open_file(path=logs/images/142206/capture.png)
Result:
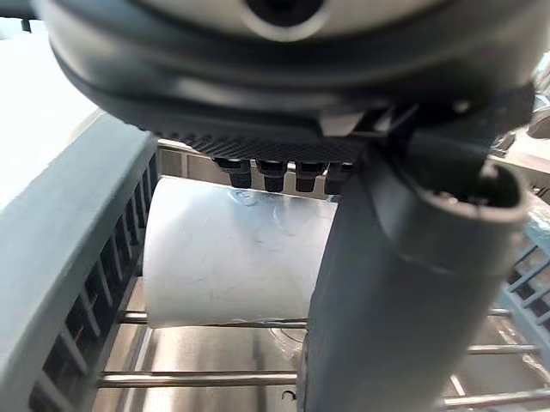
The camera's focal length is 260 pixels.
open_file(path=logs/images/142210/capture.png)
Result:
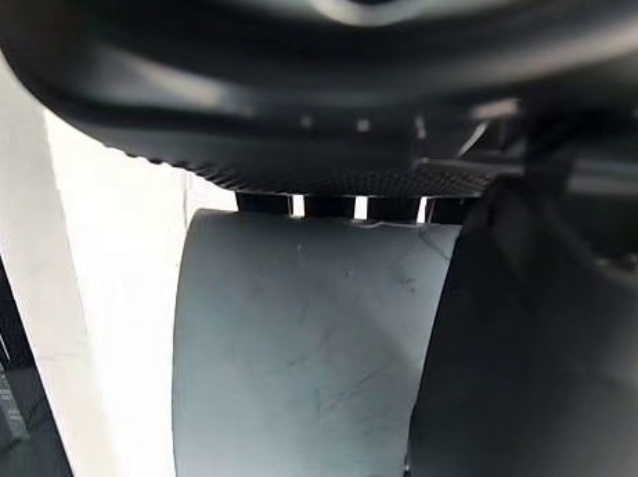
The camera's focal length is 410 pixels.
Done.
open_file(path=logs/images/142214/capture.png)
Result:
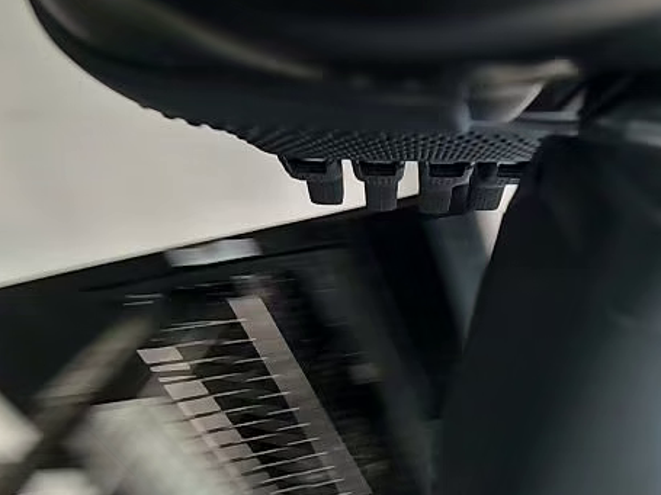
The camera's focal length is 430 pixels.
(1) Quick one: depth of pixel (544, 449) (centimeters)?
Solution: The camera is 4.6 centimeters from pixel (544, 449).
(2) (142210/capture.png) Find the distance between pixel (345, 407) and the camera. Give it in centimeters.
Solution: Roughly 8.2 centimeters.
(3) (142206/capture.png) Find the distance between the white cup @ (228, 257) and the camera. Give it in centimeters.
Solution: Somewhere near 11.0 centimeters.
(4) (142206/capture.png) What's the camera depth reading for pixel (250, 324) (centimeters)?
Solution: Maybe 12.0 centimeters.
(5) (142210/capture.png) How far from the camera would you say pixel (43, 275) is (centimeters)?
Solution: Roughly 26.2 centimeters from the viewpoint.
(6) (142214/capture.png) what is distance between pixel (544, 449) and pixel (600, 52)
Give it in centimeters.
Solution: About 4.4 centimeters.
